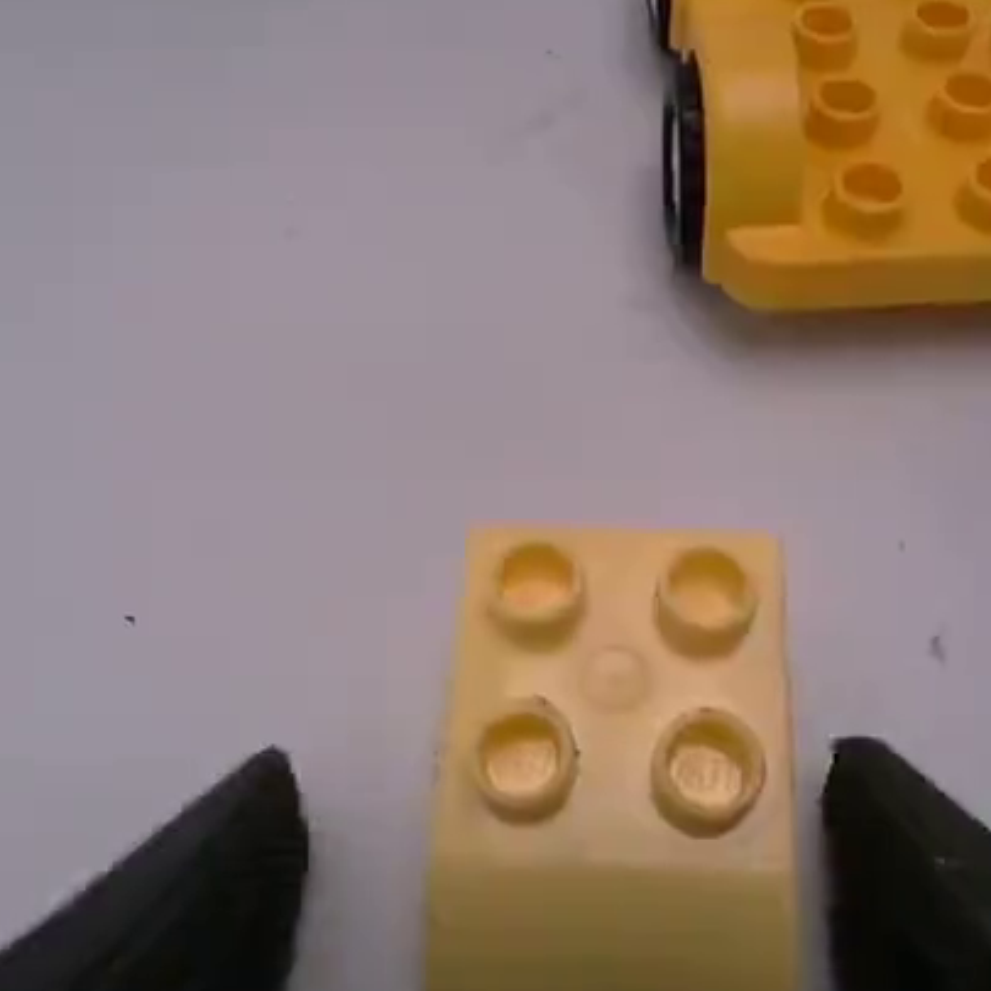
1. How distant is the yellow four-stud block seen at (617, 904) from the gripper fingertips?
17 mm
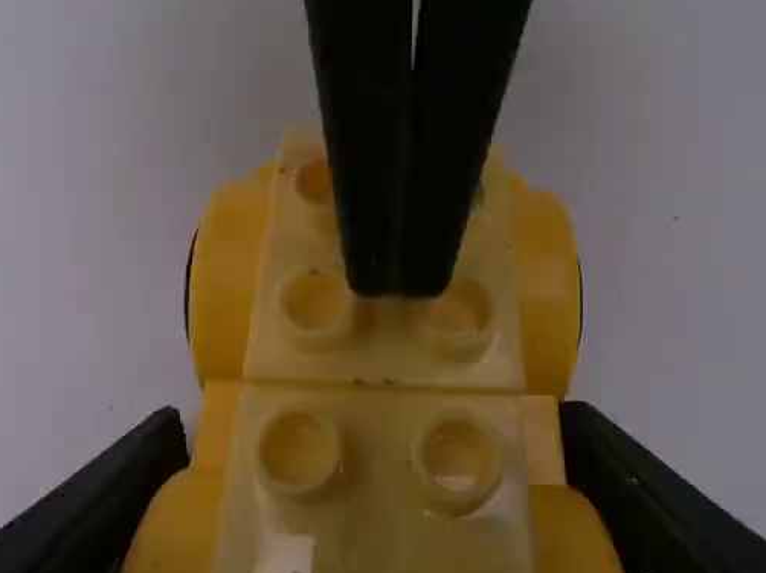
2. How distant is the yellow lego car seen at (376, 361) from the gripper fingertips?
37 mm
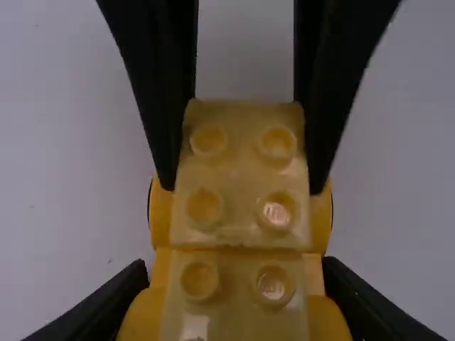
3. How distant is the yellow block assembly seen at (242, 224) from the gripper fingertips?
37 mm
